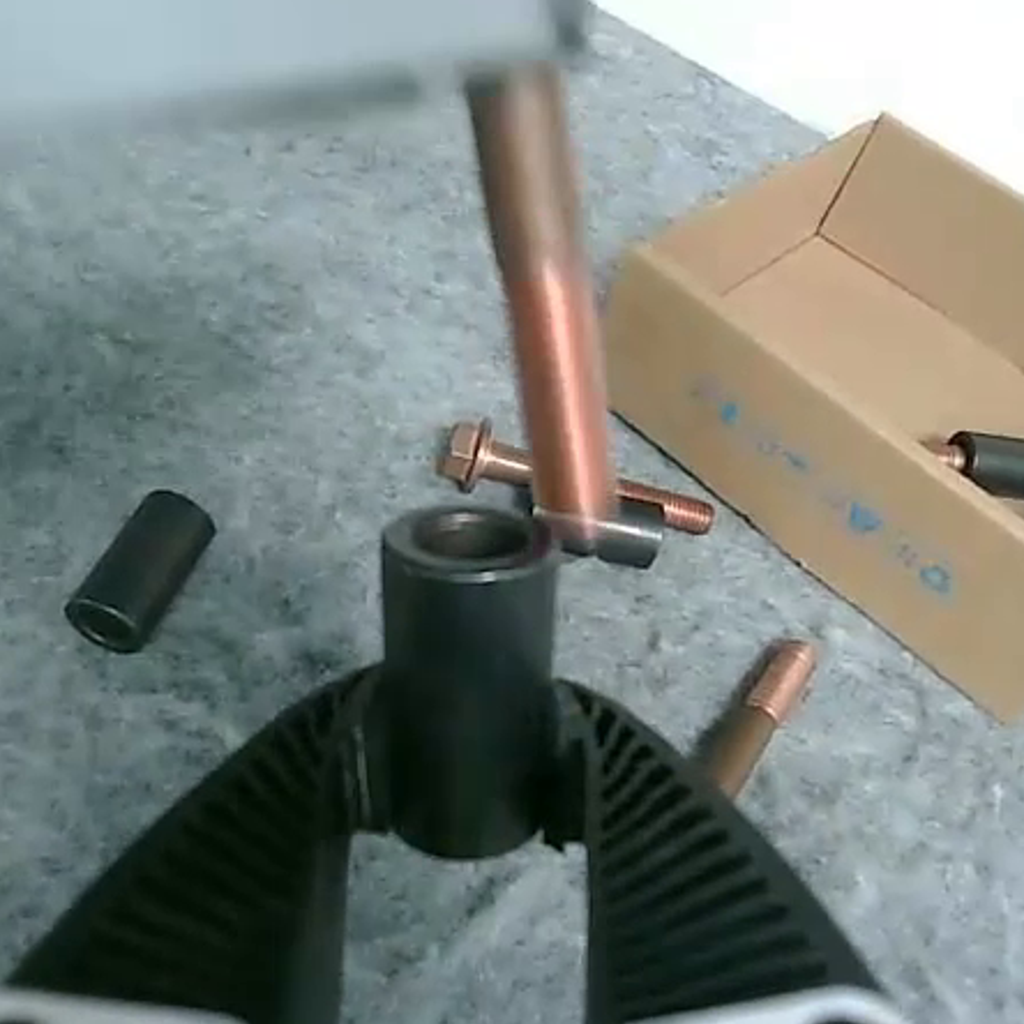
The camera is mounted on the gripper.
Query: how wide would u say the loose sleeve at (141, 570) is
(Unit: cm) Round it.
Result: 2 cm.
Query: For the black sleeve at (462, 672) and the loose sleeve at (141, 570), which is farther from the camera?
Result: The loose sleeve.
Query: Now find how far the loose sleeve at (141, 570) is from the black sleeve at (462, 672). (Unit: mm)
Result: 139 mm.
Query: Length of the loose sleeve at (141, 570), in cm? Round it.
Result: 4 cm.
